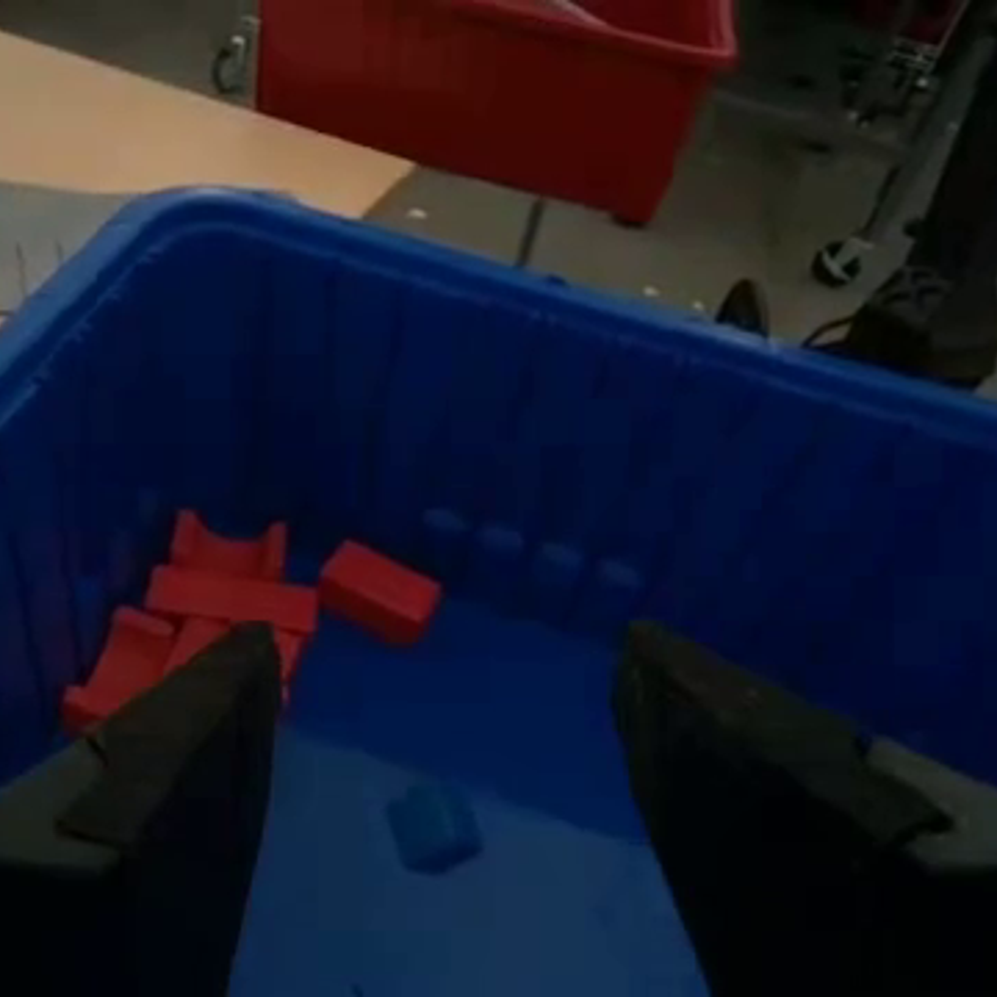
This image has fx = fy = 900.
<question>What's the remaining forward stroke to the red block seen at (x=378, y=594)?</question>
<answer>0.330 meters</answer>
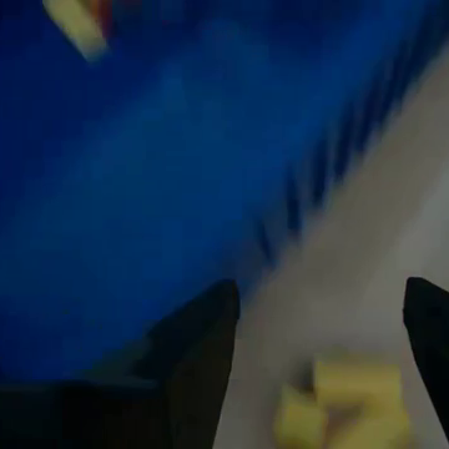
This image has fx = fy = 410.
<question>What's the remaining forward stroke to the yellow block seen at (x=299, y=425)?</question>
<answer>0.111 meters</answer>
